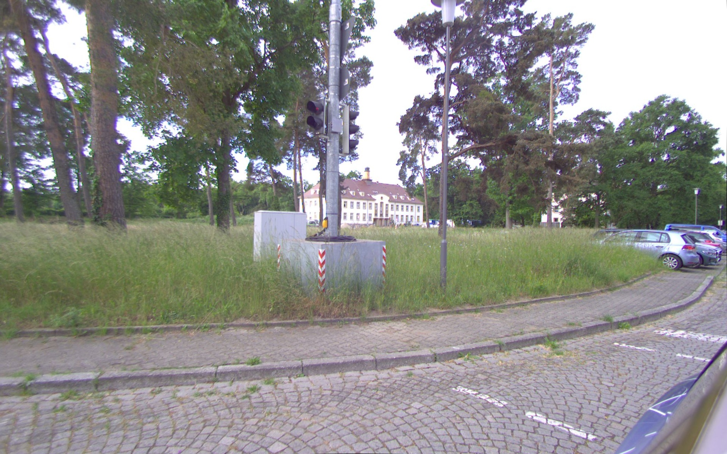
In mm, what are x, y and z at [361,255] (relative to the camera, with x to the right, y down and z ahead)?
(47, 539, 6293)

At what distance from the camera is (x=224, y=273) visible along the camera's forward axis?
6057 mm

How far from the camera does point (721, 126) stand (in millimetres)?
66889

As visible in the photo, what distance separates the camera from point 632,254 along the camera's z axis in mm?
11623

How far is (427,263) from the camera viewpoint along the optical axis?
7565 mm

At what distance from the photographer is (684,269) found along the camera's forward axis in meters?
12.8

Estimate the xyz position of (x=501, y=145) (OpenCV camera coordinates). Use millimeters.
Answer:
(7367, -3849, 19335)

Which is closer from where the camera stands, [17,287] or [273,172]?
[17,287]

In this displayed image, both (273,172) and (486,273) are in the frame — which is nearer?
(486,273)

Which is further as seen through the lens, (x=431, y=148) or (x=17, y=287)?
(x=431, y=148)

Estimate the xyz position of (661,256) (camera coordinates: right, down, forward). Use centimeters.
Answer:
(1106, 120, 1374)

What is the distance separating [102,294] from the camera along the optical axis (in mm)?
5383

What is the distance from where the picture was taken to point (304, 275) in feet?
18.9

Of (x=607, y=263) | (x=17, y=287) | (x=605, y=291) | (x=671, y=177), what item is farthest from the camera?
(x=671, y=177)

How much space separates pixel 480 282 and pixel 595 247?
15.4ft

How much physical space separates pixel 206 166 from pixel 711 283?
20.1 metres

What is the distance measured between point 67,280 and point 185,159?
13.6 meters

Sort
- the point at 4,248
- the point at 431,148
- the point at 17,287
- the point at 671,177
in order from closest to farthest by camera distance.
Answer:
the point at 17,287
the point at 4,248
the point at 431,148
the point at 671,177

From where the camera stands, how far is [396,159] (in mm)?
70216

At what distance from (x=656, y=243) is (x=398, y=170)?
5704cm

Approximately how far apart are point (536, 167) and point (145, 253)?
17896mm

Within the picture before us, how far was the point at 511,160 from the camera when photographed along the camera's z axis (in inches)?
798

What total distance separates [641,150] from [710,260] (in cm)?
7416
